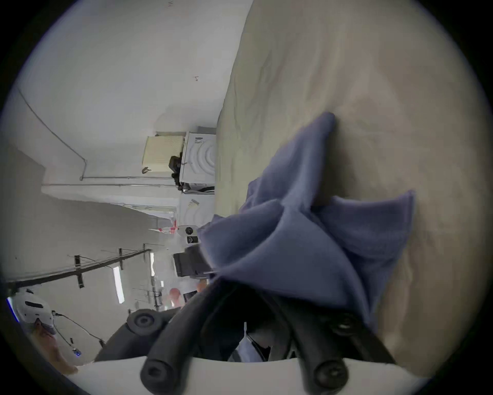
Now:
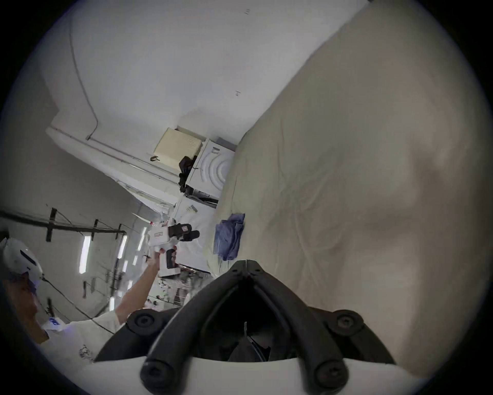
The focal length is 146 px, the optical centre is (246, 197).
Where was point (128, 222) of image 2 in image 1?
[150, 239]
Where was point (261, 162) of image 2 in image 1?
[229, 129]
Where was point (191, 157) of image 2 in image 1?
[178, 155]
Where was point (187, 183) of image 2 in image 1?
[181, 180]
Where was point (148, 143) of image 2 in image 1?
[135, 159]
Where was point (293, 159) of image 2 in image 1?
[244, 107]
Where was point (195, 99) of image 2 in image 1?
[161, 100]
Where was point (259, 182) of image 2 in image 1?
[230, 149]
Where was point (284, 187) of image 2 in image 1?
[243, 139]
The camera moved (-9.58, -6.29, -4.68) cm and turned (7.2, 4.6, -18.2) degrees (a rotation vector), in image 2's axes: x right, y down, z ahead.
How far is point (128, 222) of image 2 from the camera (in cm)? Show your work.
In image 1: (150, 239)
Lens distortion: too large to triangulate
Depth by eye ~ 475.5 cm
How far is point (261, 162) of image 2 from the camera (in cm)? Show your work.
In image 1: (229, 129)
Lens distortion: too large to triangulate
Depth by eye ~ 60.6 cm
